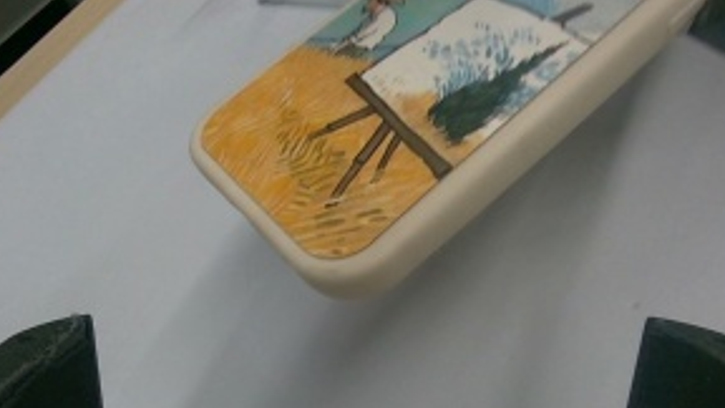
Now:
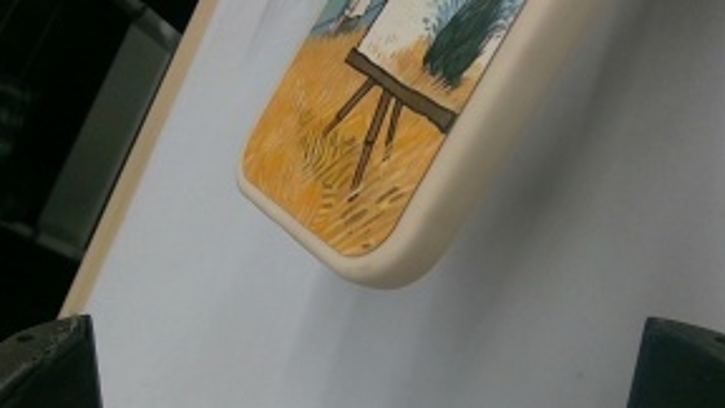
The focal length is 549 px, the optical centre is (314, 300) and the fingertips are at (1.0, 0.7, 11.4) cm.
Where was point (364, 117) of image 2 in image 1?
[358, 137]
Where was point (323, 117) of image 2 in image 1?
[311, 122]
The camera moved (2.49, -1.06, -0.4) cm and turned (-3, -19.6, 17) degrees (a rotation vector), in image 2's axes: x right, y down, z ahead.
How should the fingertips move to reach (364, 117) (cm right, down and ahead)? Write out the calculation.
In image 1: (358, 137)
Lens distortion: small
Without the rotation = (358, 137) rotated by (3, 19.6, -17) degrees = (498, 56)
Parallax in x = 498 - 364 = 134 px
Pixels from centre = 498 - 314 = 184 px
Depth = (focal length * move right - pixels from centre * move ahead) / parallax = (549 * 2.49 - 184 * (-0.4)) / 134 = (1367.01 - (-73.6)) / 134 = 1440.61 / 134 = 10.8 cm
Right of the camera = (x - centre x) * depth / focal length = (364 - 314) * 10.8 / 549 = 1.0 cm
Down from the camera = (y - centre y) * depth / focal length = (117 - 300) * 10.8 / 549 = -3.6 cm
From the fingertips = (right, down, depth) - fingertips = (1.0, -3.6, 10.8) - (1.0, 0.7, 11.4) = (0.0, -4.3, -0.6) cm
Between the fingers? no
